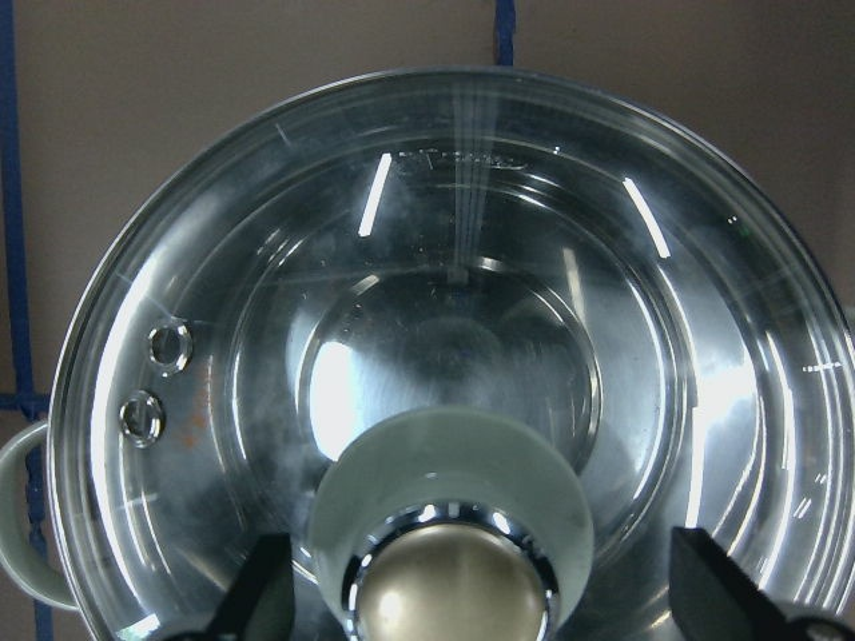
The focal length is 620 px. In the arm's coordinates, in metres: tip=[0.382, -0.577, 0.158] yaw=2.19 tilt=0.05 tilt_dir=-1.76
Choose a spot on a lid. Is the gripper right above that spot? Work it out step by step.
Lid: pixel (512, 243)
Spot straight below the gripper: (475, 544)
Error right in the picture ≈ 0.021 m
Error up in the picture ≈ 0.081 m
Picture right, in the arm's axes = (cos(yaw), sin(yaw)) = (cos(2.19), sin(2.19)) = (-0.580, 0.814)
Picture up, in the arm's axes = (-sin(yaw), cos(yaw)) = (-0.814, -0.580)
Move = error right * picture right + error up * picture up = 0.021 * (-0.580, 0.814) + 0.081 * (-0.814, -0.580) = (-0.078, -0.030) m
New position = tip + move = (0.382, -0.577) + (-0.078, -0.030) = (0.304, -0.607) m
Distance to move = sqrt((-0.078)^2 + (-0.030)^2) = 0.084 m
Lined up (within 0.02 m)? 0.084 >= 0.02, so no
